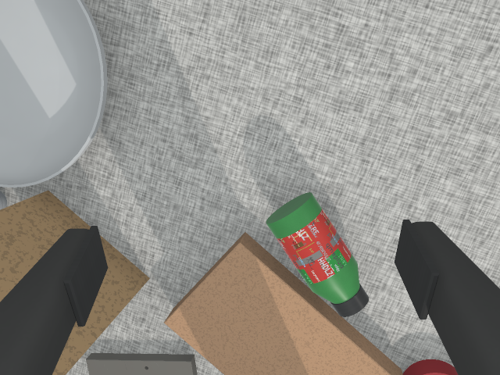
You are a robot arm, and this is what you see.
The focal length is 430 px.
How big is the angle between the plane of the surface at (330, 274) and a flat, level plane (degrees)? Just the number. 10
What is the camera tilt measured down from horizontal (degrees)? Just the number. 73
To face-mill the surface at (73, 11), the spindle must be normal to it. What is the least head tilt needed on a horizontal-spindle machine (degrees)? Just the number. 66
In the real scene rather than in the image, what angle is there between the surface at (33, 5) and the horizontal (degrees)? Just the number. 1
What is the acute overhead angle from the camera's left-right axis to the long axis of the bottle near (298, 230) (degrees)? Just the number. 56
